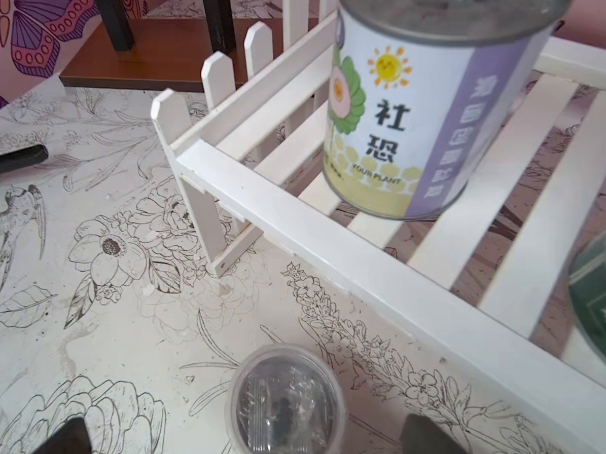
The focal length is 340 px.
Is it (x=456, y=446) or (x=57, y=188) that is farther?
(x=57, y=188)

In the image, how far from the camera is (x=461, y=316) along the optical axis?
0.462ft

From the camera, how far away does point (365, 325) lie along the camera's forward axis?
0.934 feet

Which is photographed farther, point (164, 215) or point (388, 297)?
point (164, 215)

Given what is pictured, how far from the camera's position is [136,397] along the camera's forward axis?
0.245m

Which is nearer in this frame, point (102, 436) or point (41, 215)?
point (102, 436)

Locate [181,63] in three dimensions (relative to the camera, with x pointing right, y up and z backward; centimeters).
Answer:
(-17.3, 21.4, -46.8)

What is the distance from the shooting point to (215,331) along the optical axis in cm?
27.6

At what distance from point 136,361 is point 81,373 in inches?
1.83

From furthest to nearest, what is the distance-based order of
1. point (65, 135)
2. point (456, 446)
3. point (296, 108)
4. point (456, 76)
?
point (65, 135), point (296, 108), point (456, 76), point (456, 446)

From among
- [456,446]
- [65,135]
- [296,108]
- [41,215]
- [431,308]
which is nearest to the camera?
[456,446]

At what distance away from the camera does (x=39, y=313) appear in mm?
278

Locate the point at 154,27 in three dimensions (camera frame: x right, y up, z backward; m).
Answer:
(-0.236, 0.294, -0.522)

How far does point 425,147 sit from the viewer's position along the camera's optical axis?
0.144m

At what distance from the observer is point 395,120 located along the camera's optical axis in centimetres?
13.7

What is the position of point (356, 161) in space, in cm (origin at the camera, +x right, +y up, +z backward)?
(2.2, 2.7, -16.1)

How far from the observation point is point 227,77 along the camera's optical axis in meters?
0.199

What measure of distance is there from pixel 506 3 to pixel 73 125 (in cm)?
47.7

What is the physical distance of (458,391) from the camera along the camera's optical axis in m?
0.261

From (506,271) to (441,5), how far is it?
4.05 inches

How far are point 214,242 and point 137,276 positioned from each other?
0.094 m

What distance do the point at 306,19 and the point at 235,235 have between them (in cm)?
17.9

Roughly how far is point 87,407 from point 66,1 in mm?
600
